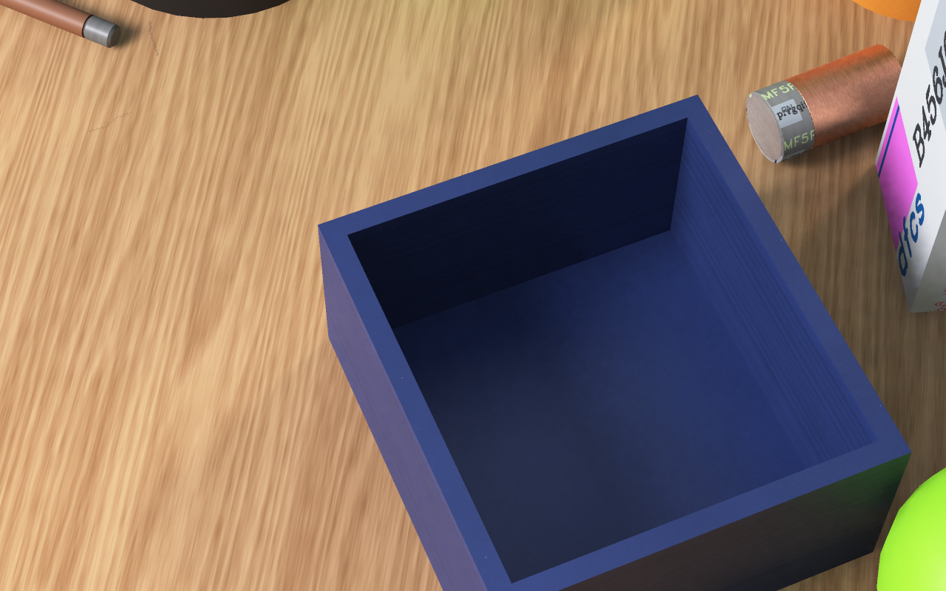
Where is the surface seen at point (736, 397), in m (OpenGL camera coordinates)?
(0.085, -0.033, -0.693)

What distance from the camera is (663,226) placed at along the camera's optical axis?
2.371ft

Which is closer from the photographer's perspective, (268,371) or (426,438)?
(426,438)

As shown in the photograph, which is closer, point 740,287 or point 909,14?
point 740,287

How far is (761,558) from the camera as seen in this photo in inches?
24.85

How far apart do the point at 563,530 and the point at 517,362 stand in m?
0.062

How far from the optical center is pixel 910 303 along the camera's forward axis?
2.333 ft

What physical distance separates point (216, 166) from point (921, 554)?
0.927 ft

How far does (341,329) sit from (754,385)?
0.443 feet

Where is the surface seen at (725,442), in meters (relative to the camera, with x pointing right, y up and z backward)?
(0.080, -0.047, -0.684)

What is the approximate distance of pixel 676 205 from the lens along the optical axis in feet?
2.334

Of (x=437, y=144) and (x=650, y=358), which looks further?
(x=437, y=144)

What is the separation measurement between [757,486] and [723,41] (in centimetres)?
18.0

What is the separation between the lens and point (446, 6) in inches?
30.75

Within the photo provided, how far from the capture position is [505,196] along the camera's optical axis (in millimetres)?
667

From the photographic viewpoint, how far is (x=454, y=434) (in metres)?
0.684

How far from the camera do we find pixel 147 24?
776 mm
